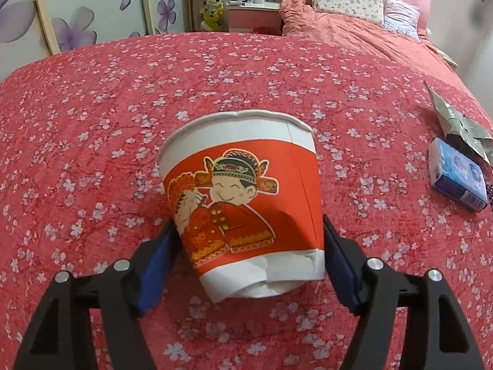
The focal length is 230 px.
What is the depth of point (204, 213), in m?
0.09
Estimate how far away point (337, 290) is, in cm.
7.9
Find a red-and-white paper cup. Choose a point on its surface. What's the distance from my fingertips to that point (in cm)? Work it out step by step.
Where the fingertips would meet: at (249, 224), depth ≈ 13.1 cm
Red-and-white paper cup: at (243, 204), depth ≈ 8.5 cm
Forward = object depth − fingertip depth = 8.5 − 13.1 = -4.6 cm
Right of the fingertips ≈ -0.2 cm
Down from the fingertips ≈ -2.0 cm
Total distance = √(forward² + right² + down²) = √((-4.6)² + (-0.2)² + (-2.0)²) = 5.0 cm
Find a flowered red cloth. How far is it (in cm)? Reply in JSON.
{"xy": [104, 108], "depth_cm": 18.5}
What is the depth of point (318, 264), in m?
0.09
